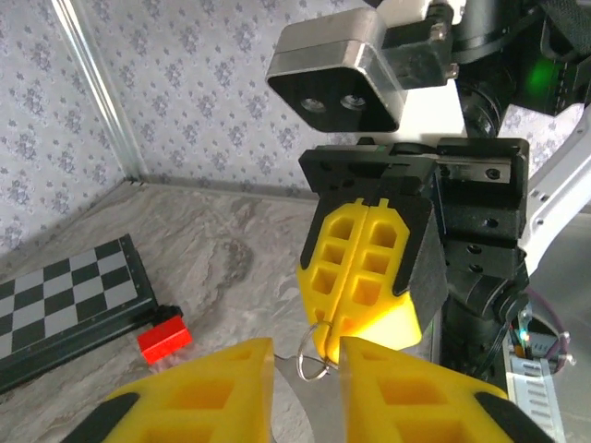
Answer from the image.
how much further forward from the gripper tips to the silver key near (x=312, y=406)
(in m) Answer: 0.208 metres.
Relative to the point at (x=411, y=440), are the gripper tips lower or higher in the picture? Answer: Higher.
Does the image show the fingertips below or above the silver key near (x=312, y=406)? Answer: Above.
